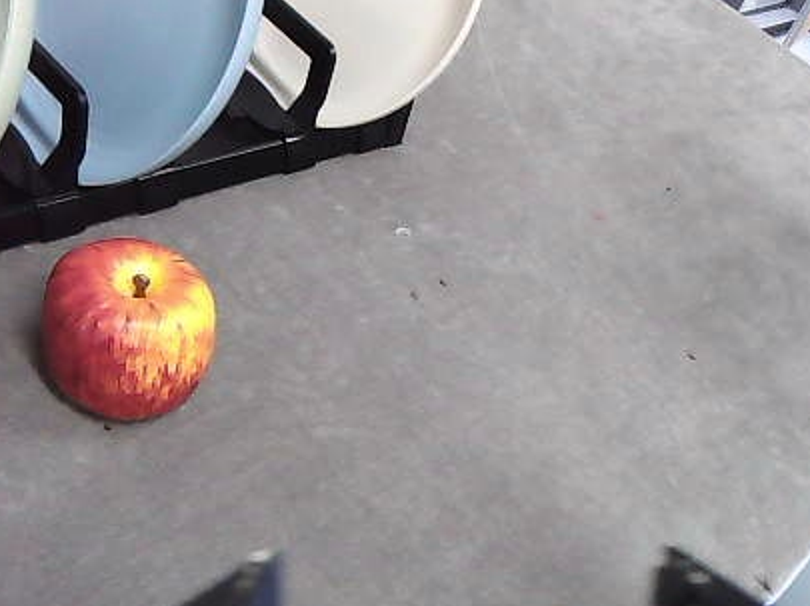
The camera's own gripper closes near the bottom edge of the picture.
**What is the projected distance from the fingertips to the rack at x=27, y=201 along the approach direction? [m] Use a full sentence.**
The axial distance from the jaws to the rack at x=27, y=201 is 0.347 metres.

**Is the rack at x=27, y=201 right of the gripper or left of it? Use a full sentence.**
Horizontally, the rack at x=27, y=201 is offset from the gripper to the left.

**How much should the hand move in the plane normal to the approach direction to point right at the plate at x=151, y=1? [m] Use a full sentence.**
The alignment correction needed for the plate at x=151, y=1 in the gripper's own frame is 0.163 metres to the left and 0.099 metres up.

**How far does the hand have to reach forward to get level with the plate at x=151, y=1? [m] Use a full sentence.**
Depth-wise, along the approach, the plate at x=151, y=1 lies in front of the fingers by 0.394 metres.

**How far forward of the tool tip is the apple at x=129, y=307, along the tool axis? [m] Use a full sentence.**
The apple at x=129, y=307 lies ahead of the gripper tips, along the gripper axis, by 0.251 metres.

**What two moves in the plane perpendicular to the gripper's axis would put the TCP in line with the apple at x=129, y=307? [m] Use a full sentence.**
The in-plane displacement from the gripper axis to the apple at x=129, y=307 amounts to 0.141 metres to the left and 0.025 metres down.

